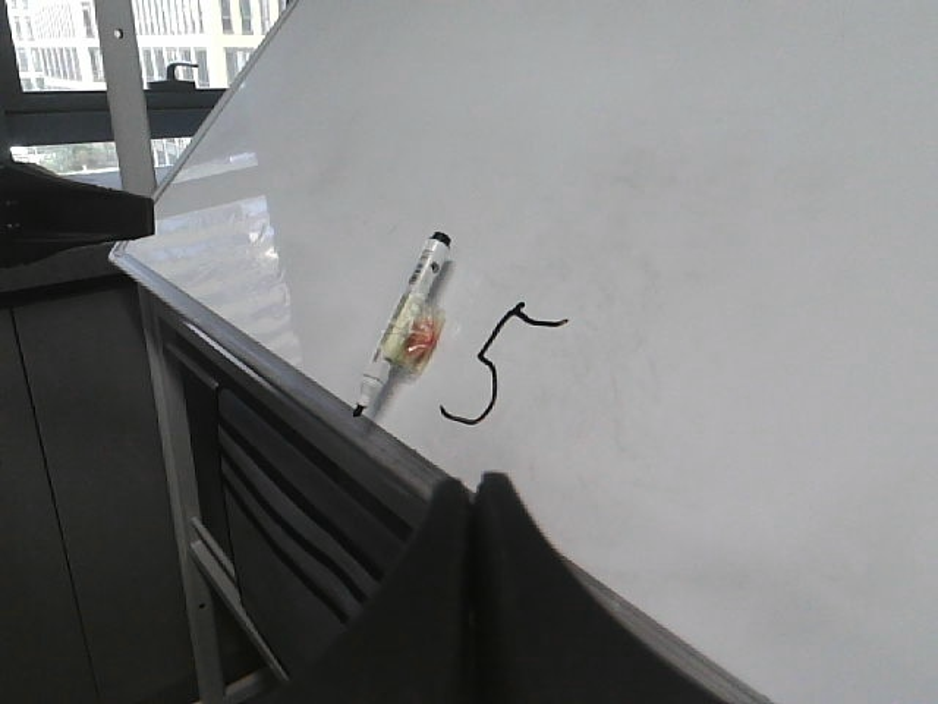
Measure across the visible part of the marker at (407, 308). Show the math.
Real size ~ 13.5 cm
Endpoints: (355, 415), (444, 234)
Size in the image = sqrt((444 - 355)**2 + (415 - 234)**2) = 202 px
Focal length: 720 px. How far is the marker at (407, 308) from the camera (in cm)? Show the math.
Distance = focal length * real size / size in the image = 720 * 13.5 / 202 = 48.1 cm
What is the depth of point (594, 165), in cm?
44.8
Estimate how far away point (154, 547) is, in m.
1.095
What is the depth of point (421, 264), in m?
0.473
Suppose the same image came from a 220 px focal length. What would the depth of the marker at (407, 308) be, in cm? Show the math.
Distance = focal length * real size / size in the image = 220 * 13.5 / 202 = 14.7 cm
